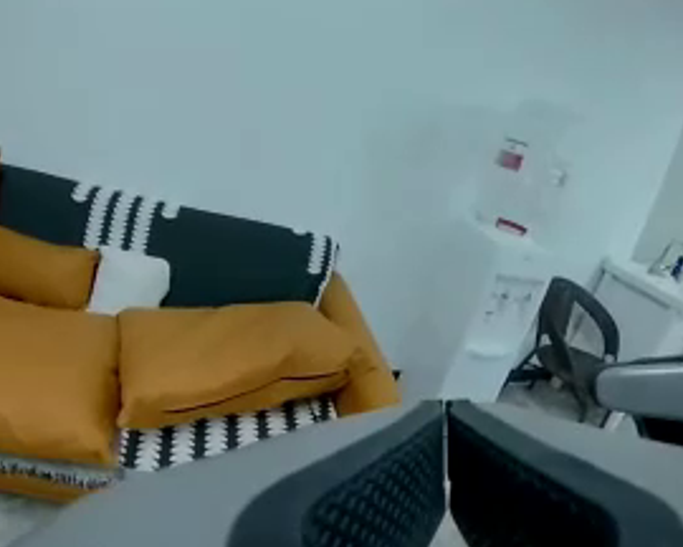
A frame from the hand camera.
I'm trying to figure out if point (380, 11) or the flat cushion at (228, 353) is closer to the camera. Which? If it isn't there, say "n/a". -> flat cushion at (228, 353)
